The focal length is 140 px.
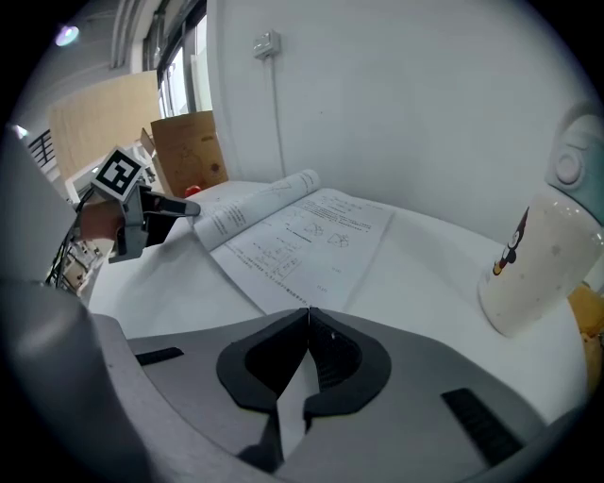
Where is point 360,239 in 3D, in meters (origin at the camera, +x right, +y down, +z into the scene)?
(0.071, 0.000, 0.186)

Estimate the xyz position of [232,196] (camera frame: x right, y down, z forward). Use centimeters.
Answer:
(-22.7, -13.0, 39.5)

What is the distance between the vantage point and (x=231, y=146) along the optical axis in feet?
1.814

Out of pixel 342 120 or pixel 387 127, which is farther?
pixel 342 120

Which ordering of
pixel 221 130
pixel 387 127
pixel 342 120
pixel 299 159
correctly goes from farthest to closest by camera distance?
pixel 221 130, pixel 299 159, pixel 342 120, pixel 387 127

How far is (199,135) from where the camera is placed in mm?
536

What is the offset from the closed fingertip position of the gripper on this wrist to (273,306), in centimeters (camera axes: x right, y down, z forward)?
(-2.4, 0.7, 1.3)

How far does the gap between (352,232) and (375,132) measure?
0.303 metres

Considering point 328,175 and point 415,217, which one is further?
point 328,175

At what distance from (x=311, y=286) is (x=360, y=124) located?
408 mm

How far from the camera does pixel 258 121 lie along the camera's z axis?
42.8 centimetres

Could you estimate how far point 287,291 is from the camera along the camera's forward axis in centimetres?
13.3

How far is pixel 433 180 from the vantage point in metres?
0.279

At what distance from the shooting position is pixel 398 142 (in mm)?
280

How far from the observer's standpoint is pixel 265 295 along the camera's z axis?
129 mm

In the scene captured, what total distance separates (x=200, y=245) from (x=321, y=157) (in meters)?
0.404

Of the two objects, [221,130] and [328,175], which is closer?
[328,175]

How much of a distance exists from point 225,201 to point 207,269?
27.7 centimetres

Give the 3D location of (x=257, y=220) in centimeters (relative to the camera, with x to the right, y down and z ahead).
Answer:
(-8.5, -3.3, 23.4)

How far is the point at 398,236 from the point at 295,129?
0.439 meters

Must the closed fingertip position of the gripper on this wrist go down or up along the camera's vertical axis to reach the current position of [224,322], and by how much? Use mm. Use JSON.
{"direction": "down", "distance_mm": 21}

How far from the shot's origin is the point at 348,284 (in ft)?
0.433

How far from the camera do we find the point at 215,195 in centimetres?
43.6

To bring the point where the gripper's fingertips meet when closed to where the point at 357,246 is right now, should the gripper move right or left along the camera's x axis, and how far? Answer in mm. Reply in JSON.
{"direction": "right", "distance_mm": 70}

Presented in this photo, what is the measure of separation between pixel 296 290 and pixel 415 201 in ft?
1.316

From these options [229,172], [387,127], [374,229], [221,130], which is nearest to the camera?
[374,229]

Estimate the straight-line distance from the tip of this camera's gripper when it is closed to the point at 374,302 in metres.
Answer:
0.067
